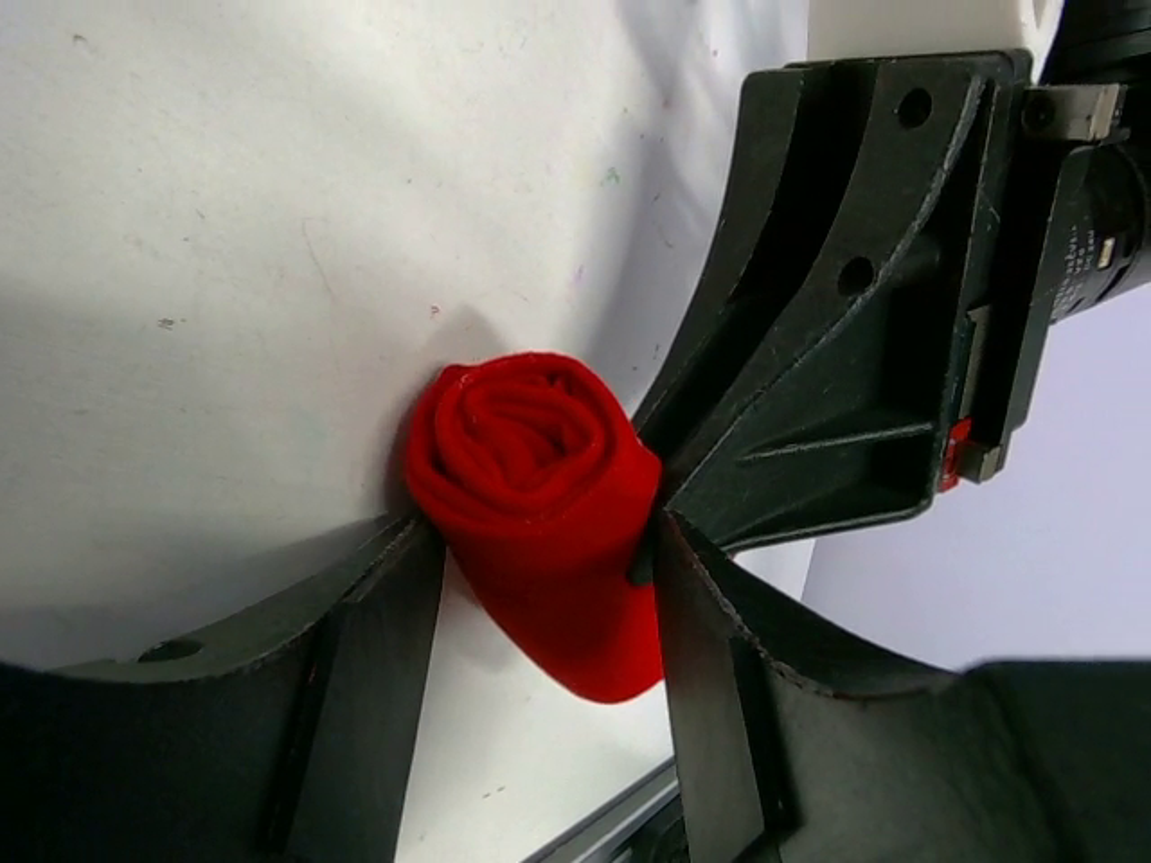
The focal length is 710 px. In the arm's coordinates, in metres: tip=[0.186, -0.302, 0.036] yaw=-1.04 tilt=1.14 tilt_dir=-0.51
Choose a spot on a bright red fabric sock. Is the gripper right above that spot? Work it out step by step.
Bright red fabric sock: pixel (529, 466)
Where the gripper would land: (448, 492)
Offset right in the picture ≈ -0.008 m (measured in the arm's xy plane; from this camera angle, the point appears right of the landing spot)
Offset up in the picture ≈ 0.016 m
Picture right, in the arm's axes = (cos(yaw), sin(yaw)) = (cos(-1.04), sin(-1.04)) = (0.506, -0.862)
Picture up, in the arm's axes = (-sin(yaw), cos(yaw)) = (0.862, 0.506)
Move = offset right × picture right + offset up × picture up = -0.008 × (0.506, -0.862) + 0.016 × (0.862, 0.506) = (0.010, 0.015) m
New position = tip + move = (0.186, -0.302) + (0.010, 0.015) = (0.196, -0.287) m
Distance to move = √(0.010² + 0.015²) = 0.018 m
Lined up (within 0.02 m)? 0.018 < 0.02, so yes
